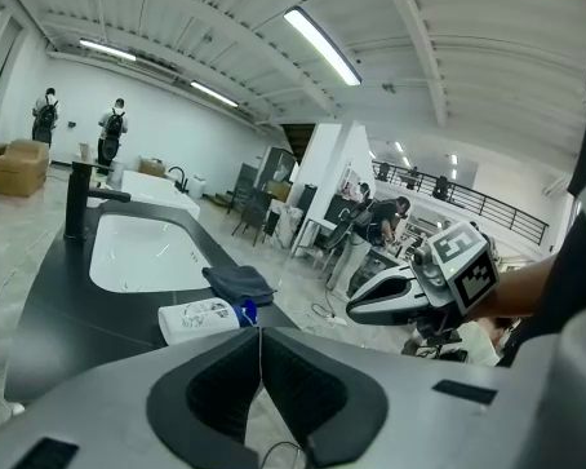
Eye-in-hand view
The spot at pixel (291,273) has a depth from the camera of 107 inches.
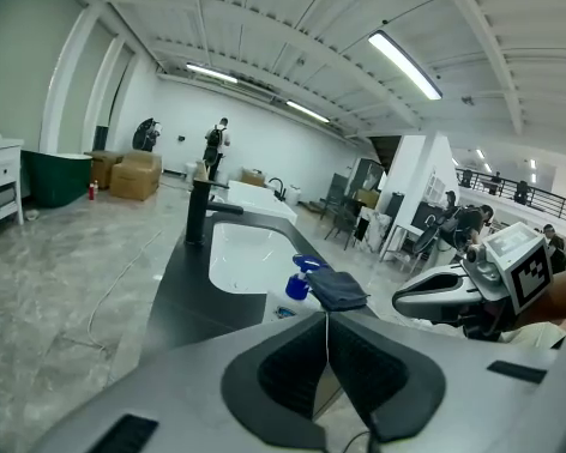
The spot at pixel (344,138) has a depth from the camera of 181 inches.
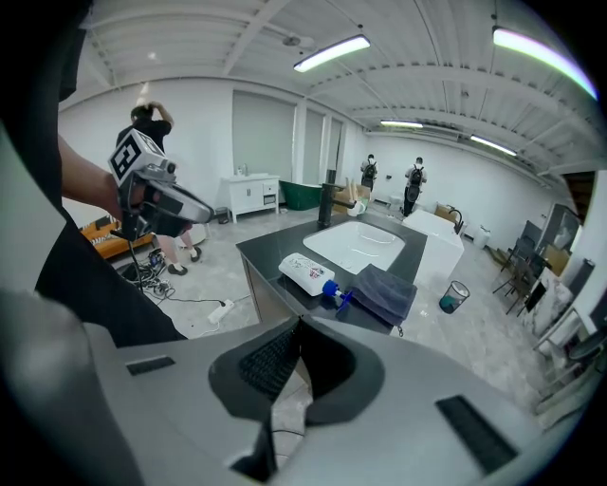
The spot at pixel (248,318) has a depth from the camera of 37 inches.
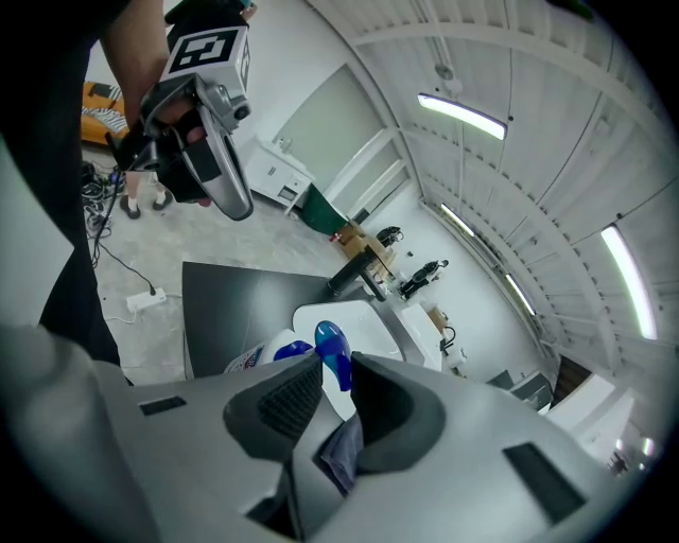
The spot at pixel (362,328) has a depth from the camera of 25 inches.
